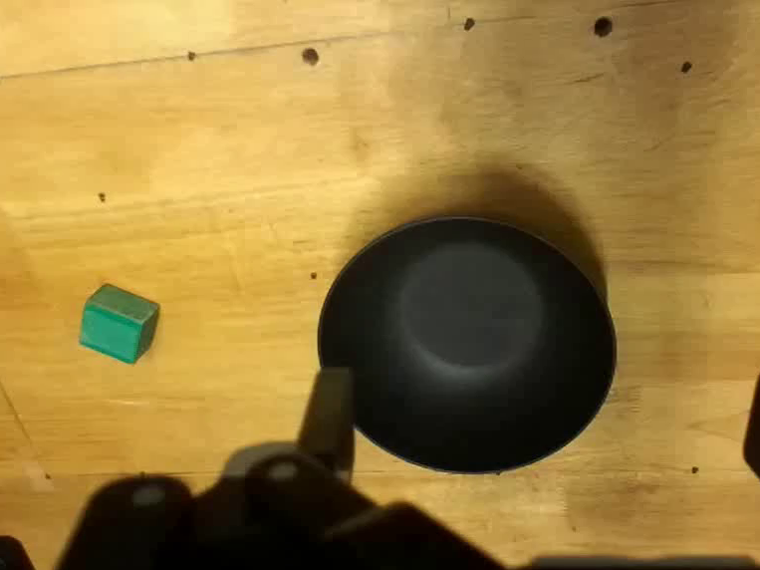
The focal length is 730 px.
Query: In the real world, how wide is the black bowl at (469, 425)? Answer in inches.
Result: 7.1 inches
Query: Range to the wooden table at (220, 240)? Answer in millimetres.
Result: 497 millimetres
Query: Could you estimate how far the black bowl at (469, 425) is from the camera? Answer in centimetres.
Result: 50.5 centimetres
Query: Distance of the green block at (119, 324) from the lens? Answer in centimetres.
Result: 50.6 centimetres
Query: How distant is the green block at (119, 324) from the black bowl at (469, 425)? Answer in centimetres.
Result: 25.3 centimetres
